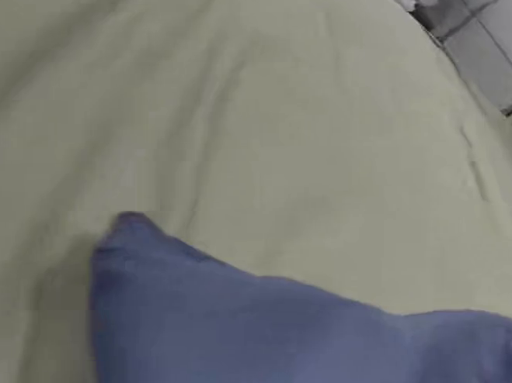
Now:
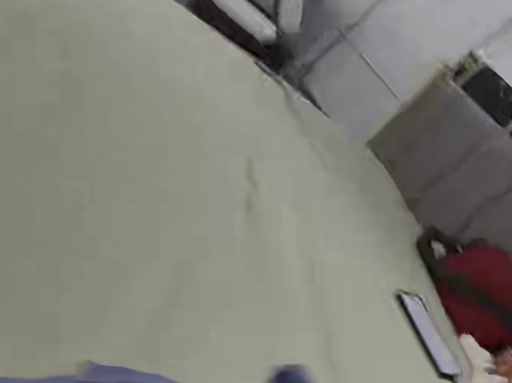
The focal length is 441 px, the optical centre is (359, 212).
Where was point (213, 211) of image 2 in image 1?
[456, 165]
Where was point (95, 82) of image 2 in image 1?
[348, 26]
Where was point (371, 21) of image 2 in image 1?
[503, 3]
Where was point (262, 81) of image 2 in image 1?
[438, 51]
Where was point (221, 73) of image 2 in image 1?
[413, 38]
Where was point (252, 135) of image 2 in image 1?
[452, 100]
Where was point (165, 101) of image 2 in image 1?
[394, 56]
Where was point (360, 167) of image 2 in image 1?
out of view
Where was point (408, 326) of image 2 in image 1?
out of view
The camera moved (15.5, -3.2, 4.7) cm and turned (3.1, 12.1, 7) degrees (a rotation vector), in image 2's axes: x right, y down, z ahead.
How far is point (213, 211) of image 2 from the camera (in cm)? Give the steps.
In image 1: (456, 165)
Lens distortion: too large to triangulate
Estimated depth ~ 45.5 cm
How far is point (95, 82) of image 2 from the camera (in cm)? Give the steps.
In image 1: (348, 26)
Lens distortion: too large to triangulate
Estimated depth ~ 41.9 cm
